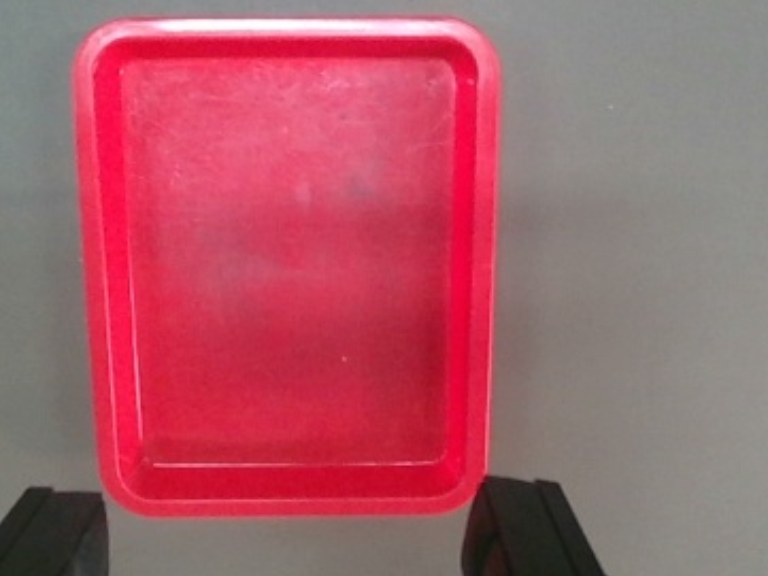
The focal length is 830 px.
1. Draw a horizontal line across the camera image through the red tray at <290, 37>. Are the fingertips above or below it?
below
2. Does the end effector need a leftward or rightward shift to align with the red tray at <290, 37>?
left
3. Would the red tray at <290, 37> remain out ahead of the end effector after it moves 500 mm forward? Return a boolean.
false
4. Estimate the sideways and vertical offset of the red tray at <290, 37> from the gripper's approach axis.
20 mm left; 143 mm up
